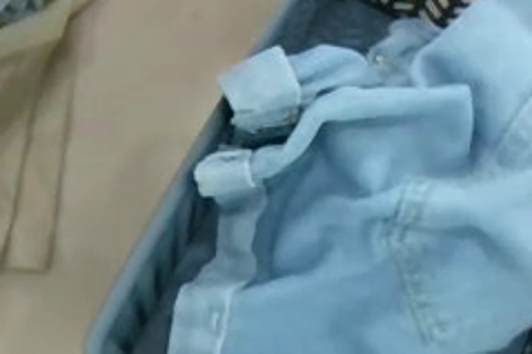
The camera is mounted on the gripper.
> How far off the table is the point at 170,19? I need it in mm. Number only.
0
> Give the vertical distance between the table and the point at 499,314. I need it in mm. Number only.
96
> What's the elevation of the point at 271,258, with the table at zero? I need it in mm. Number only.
94
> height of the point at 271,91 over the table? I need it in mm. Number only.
156
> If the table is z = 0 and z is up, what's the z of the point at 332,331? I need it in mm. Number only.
90
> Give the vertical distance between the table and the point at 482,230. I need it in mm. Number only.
142
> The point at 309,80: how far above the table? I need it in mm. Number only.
152
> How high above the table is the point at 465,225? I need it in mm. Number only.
143
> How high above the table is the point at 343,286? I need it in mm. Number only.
104
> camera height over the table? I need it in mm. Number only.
435
